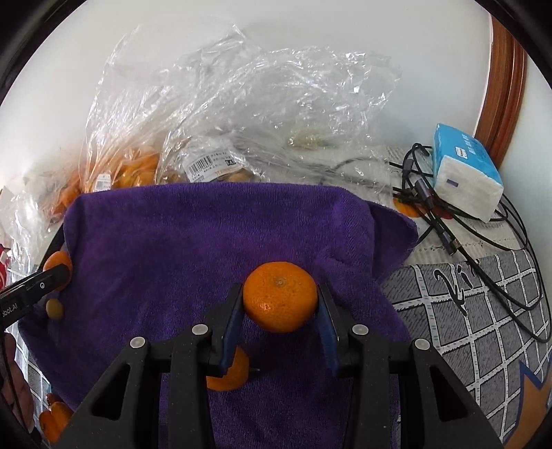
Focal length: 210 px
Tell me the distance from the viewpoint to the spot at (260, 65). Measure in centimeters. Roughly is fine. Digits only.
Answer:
16
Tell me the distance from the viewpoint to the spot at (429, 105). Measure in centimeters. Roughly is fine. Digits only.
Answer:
23
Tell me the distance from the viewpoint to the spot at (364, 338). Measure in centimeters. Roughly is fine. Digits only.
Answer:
7
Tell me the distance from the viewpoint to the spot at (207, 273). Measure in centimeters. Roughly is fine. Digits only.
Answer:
15
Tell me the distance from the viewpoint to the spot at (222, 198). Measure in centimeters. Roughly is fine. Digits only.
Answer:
17
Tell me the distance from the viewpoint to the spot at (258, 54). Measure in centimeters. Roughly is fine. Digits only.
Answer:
17
